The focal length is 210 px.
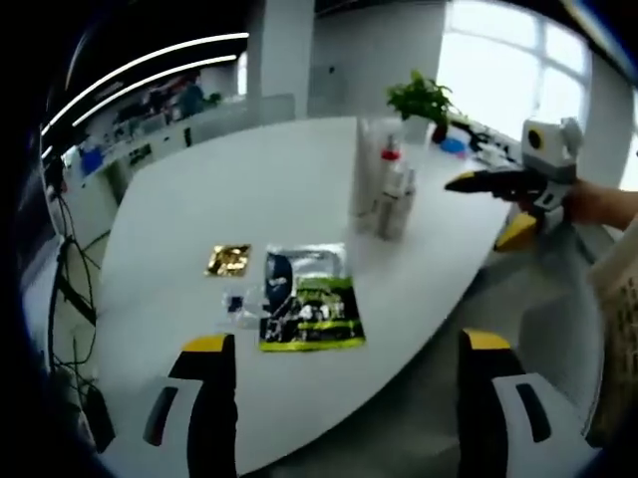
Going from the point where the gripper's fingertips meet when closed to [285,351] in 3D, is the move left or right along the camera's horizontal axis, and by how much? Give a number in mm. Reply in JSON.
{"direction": "left", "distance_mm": 54}

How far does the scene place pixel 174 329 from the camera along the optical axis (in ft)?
0.635

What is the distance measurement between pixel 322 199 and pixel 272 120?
1.720 metres

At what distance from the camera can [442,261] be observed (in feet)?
1.032

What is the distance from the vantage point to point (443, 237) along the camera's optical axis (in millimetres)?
360

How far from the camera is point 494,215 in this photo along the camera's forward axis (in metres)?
0.447

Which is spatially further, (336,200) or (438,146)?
(438,146)

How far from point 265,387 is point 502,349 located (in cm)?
20.4

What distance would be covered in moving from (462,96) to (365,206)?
229.3cm

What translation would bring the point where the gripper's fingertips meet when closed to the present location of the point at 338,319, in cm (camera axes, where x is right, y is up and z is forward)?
(0.2, -3.5, 11.0)

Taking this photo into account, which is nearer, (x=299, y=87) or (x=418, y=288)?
(x=418, y=288)

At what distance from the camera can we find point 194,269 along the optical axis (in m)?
0.267

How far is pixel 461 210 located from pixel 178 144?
7.639 feet

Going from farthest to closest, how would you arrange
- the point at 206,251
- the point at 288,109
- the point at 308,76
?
the point at 308,76
the point at 288,109
the point at 206,251

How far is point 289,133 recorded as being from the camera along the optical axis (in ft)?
2.708

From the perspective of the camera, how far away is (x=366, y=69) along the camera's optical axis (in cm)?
203.0

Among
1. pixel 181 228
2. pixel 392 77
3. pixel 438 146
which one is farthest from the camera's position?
pixel 392 77

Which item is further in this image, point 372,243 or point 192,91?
point 192,91

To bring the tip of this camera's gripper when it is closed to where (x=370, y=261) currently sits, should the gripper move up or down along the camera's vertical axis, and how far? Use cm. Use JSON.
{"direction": "up", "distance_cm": 2.7}

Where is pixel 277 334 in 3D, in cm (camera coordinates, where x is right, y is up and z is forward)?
(-6.7, -9.9, 21.3)

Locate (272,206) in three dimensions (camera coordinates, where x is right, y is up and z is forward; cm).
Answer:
(-12.8, 7.5, 39.4)

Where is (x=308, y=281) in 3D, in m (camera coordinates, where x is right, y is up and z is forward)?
(-0.039, -0.047, 0.270)

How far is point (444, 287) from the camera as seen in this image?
0.904ft

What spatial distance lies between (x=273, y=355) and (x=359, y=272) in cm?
15.7

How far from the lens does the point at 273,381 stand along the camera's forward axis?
17.4 cm

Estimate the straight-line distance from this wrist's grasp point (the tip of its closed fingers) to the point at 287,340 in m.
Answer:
0.113

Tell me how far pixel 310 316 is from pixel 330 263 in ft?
0.285
